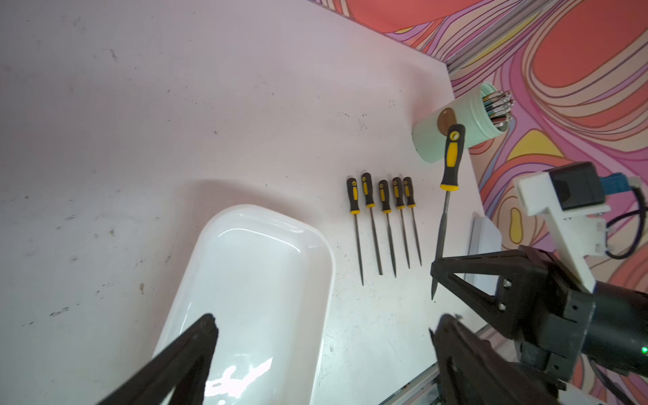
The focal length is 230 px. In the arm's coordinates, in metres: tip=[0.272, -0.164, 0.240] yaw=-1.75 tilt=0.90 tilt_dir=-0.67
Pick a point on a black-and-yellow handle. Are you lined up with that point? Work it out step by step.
Black-and-yellow handle: at (352, 184)
Spot straight below the gripper: (232, 291)
Gap right in the image ≈ 0.182 m
Gap up in the image ≈ 0.163 m
Image right, in the arm's axes = (cos(yaw), sin(yaw)) = (cos(-1.75), sin(-1.75)) = (-0.178, -0.984)
Image up, in the arm's axes = (-sin(yaw), cos(yaw)) = (0.984, -0.178)
Move = gap right × image right + gap up × image up = 0.182 × (-0.178, -0.984) + 0.163 × (0.984, -0.178) = (0.128, -0.208) m
Goal = tip + move = (0.272, -0.164) + (0.128, -0.208) = (0.400, -0.372) m
Distance to move = √(0.128² + (-0.208)²) = 0.244 m
Lined up (within 0.02 m)? 0.244 ≥ 0.02, so no
